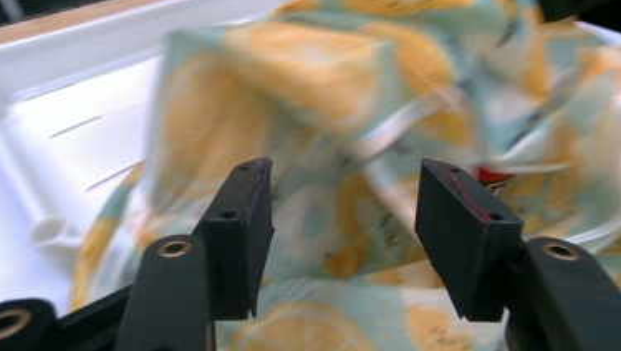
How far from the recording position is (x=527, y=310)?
0.212 ft

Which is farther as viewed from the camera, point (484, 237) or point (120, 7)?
point (120, 7)

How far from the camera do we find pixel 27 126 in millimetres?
256

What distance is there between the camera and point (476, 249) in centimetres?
7.2

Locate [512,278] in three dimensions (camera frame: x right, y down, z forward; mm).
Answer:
(39, 20, 69)

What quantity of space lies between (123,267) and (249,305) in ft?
0.21

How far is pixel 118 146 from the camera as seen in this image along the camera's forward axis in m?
0.25

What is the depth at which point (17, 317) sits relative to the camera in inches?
2.05

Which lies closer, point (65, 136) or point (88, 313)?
point (88, 313)

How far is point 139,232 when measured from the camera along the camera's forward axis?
0.13 metres

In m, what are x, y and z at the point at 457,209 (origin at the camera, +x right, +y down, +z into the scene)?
(0.032, 0.007, 0.078)

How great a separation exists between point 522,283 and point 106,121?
0.920 ft

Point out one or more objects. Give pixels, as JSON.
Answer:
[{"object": "lemon-print cloth", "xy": [391, 93]}]

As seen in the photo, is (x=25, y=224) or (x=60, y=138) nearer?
(x=25, y=224)

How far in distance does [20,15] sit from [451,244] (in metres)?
1.73

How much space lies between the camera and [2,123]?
0.25m

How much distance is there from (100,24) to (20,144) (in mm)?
117

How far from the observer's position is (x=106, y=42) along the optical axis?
30.2cm
